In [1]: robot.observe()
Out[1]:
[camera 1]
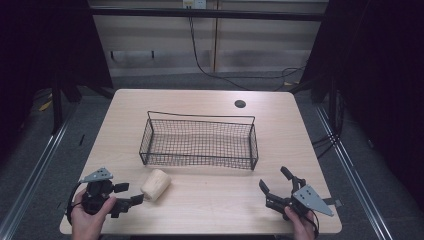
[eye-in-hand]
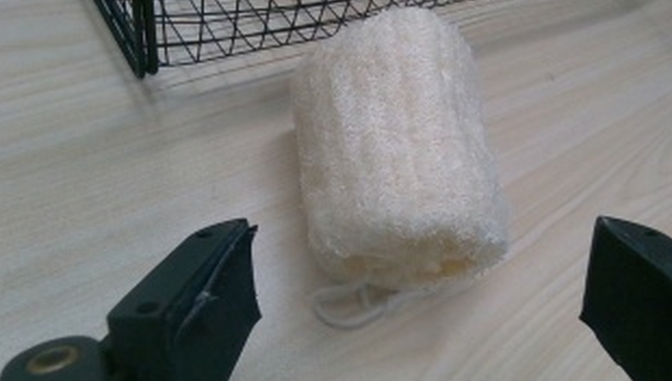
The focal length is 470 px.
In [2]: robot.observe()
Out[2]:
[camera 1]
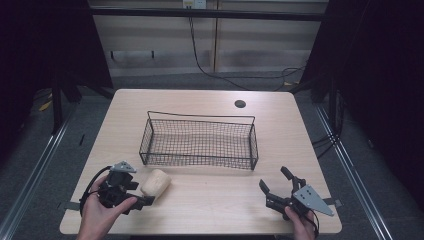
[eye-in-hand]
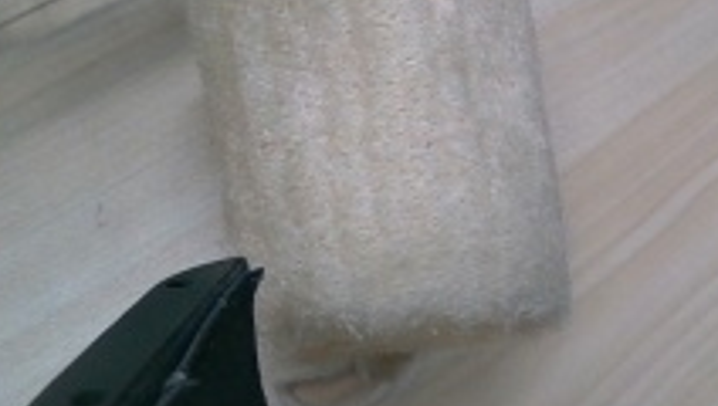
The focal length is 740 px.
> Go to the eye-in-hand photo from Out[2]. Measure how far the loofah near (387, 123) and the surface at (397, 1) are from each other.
2.0 centimetres.
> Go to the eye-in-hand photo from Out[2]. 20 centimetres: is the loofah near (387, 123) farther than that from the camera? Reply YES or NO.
NO.
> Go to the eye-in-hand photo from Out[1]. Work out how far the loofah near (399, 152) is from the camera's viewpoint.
12.9 centimetres.
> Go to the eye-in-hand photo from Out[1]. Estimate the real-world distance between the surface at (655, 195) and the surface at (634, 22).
16.5 centimetres.
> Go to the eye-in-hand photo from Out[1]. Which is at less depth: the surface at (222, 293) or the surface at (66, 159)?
The surface at (222, 293).
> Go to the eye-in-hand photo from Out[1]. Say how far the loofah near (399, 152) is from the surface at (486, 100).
13.3 centimetres.
